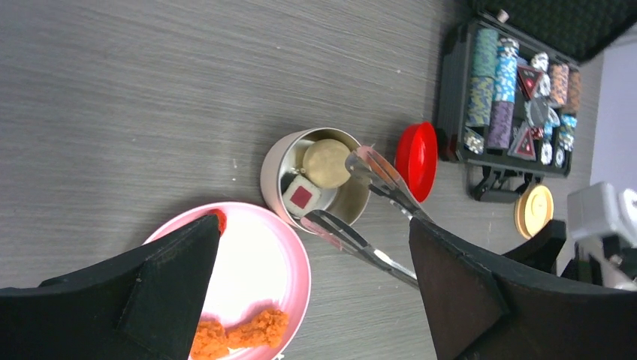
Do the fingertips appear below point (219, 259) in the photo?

no

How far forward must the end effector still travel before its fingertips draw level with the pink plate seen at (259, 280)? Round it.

3 inches

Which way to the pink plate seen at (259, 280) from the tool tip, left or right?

left

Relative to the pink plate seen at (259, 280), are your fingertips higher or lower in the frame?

higher

